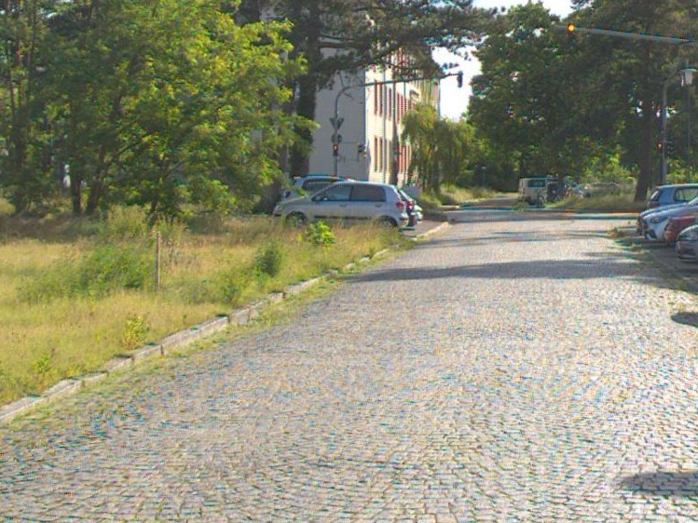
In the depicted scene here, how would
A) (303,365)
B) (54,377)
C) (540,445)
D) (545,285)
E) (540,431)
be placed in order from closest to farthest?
1. (540,445)
2. (540,431)
3. (54,377)
4. (303,365)
5. (545,285)

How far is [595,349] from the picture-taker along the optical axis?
46.0 feet

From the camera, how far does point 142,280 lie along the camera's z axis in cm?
1932

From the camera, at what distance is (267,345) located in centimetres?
1518

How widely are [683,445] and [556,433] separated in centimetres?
80

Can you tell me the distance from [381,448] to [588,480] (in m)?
1.45

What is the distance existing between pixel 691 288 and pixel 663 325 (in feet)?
22.1

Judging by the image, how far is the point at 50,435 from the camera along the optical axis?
32.8 feet

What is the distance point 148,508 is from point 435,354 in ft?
20.5

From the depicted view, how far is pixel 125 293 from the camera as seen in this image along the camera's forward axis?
59.8 feet

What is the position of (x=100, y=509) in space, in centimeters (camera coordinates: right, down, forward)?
(-117, 113, 751)

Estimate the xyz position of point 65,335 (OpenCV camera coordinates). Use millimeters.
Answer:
(-2485, 617, 13906)

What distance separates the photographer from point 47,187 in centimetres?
4082

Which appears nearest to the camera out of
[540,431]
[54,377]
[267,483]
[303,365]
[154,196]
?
[267,483]

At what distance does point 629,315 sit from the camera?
1762 cm

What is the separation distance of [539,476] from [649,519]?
44.1 inches

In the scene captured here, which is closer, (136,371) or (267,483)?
(267,483)

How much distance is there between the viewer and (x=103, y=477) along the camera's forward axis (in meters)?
8.45

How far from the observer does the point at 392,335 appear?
15468mm

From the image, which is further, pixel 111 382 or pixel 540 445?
pixel 111 382

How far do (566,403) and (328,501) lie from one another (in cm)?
328

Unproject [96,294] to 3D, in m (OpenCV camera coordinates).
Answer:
(-2.73, 0.34, 17.07)

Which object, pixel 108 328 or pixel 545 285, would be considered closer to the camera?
pixel 108 328
